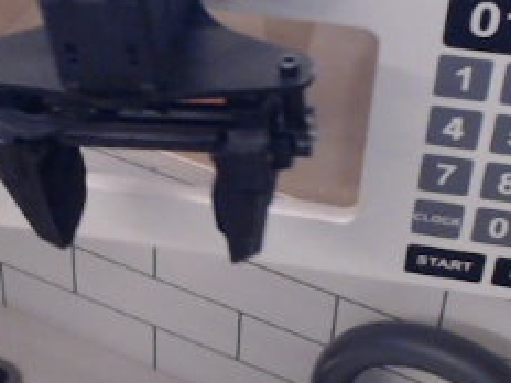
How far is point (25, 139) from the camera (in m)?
0.375
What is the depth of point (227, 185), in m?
0.367
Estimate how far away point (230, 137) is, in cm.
35.7
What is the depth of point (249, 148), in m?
0.355
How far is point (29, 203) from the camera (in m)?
0.396
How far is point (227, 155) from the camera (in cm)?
35.7
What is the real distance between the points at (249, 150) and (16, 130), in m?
0.067
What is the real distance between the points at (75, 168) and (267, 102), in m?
0.079
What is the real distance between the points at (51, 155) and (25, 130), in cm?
1.8
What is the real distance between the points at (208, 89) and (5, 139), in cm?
6.2
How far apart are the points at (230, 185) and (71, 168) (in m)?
0.063
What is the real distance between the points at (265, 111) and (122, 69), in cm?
4.1
